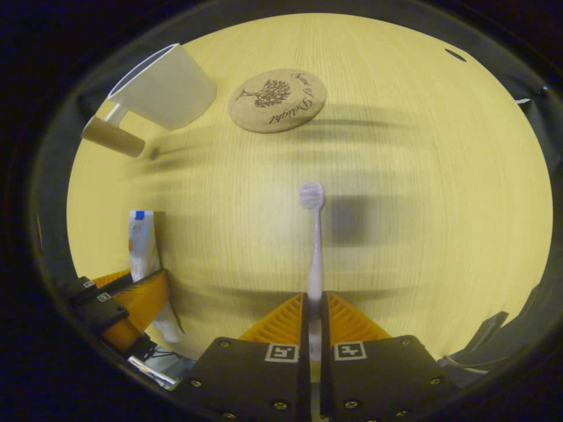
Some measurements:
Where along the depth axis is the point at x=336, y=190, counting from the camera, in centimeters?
Roughly 16.2 centimeters

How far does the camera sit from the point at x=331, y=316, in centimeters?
Roughly 10.1 centimeters

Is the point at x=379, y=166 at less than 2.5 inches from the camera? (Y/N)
N

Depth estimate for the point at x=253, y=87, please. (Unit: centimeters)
Roughly 18.9 centimeters

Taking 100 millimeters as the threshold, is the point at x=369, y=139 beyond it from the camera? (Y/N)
Y

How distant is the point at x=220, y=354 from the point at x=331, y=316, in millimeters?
Roughly 73 millimeters

